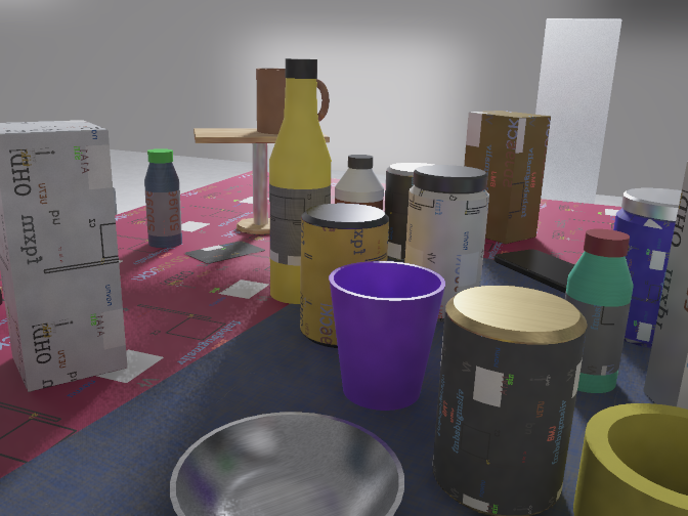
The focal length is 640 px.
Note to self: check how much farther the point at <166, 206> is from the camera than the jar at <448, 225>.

223 millimetres

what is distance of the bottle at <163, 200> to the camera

789 millimetres

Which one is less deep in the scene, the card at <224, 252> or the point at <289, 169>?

the point at <289, 169>

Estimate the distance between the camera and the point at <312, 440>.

388 millimetres

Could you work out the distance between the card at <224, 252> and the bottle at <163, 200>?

98 millimetres

